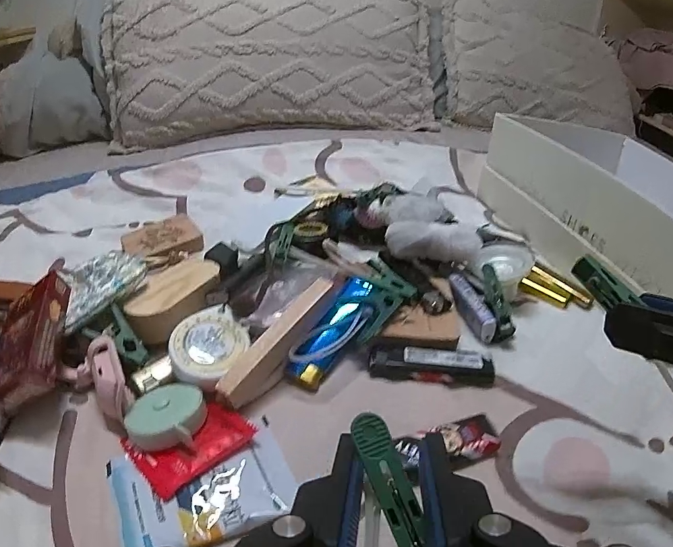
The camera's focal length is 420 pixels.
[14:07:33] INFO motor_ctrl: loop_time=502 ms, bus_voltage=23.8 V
**quick q: the spot at pixel (603, 221) farther from cam than the patterned bedspread at (593, 472)?**
Yes.

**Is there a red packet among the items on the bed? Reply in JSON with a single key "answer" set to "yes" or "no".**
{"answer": "yes"}

**distance from the patterned bedspread at (593, 472) to the green plastic clip at (386, 485), in inches?**
6.5 in.

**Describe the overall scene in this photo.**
A jumble of small household items, including packets, wooden pieces and green clips, is spread over a bed with a patterned cover. Textured cream cushions sit at the back, and an open pale box stands on the right. Dark gripper fingers at the bottom hold a green clip.

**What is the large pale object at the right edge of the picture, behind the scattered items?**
An open white box

**Along the viewing direction, how far away is the green plastic clip at (386, 485), in inches?**
3.9 in.

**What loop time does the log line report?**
The log line reports a loop time of 502 ms.

